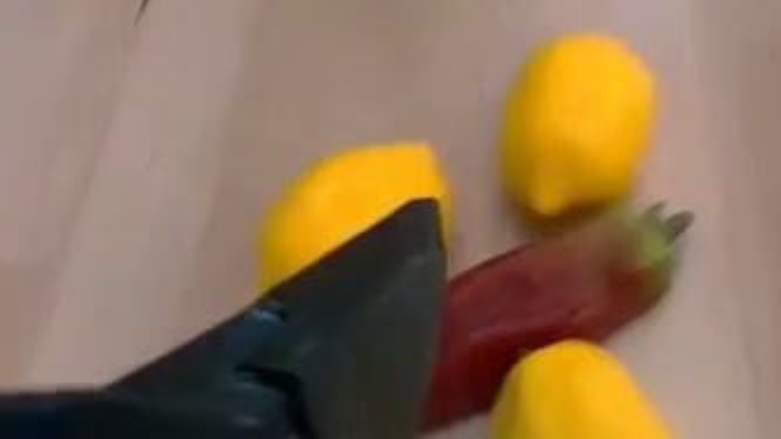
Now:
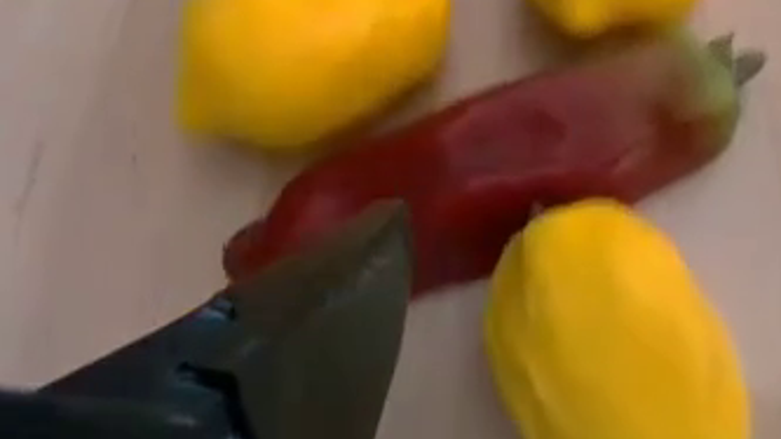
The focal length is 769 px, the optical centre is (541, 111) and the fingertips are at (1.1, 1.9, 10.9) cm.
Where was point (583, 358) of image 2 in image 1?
out of view
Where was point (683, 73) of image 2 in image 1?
[626, 238]
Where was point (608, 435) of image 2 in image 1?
out of view
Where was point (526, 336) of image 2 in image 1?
out of view
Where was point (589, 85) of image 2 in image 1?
[557, 254]
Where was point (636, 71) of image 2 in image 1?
[591, 240]
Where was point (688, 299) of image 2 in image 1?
[643, 412]
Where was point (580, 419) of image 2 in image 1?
out of view
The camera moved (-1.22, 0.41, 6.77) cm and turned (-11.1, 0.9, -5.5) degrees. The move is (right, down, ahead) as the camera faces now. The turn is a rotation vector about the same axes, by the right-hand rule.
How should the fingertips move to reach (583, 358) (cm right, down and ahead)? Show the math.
Same point in image 1: out of view, so can't triangulate
Depth ≈ 14.3 cm
Right of the camera = (x - centre x) · depth / focal length = (583 - 541) · 14.3 / 769 = 0.8 cm
Down from the camera = (y - centre y) · depth / focal length = (358 - 111) · 14.3 / 769 = 4.6 cm
From the fingertips = (right, down, depth) - fingertips = (0.8, 4.6, 14.3) - (1.1, 1.9, 10.9) = (-0.3, 2.7, 3.4) cm
Between the fingers? no
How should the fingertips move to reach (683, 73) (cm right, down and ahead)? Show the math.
Same point in image 1: (626, 238)
Lens distortion: small
Without the rotation = (626, 238) rotated by (11.1, -0.9, 5.5) degrees = (607, 95)
Shift in x = 607 - 683 = -76 px
Pixels from centre = 607 - 541 = 66 px
Depth = (focal length · move right - pixels from centre · move ahead) / shift = (769 · (-1.22) - 66 · 6.77) / (-76) = (-938.18 - 446.82) / (-76) = -1385 / (-76) = 18.2 cm
Right of the camera = (x - centre x) · depth / focal length = (683 - 541) · 18.2 / 769 = 3.4 cm
Down from the camera = (y - centre y) · depth / focal length = (73 - 111) · 18.2 / 769 = -0.9 cm
From the fingertips = (right, down, depth) - fingertips = (3.4, -0.9, 18.2) - (1.1, 1.9, 10.9) = (2.3, -2.8, 7.3) cm
Between the fingers? no
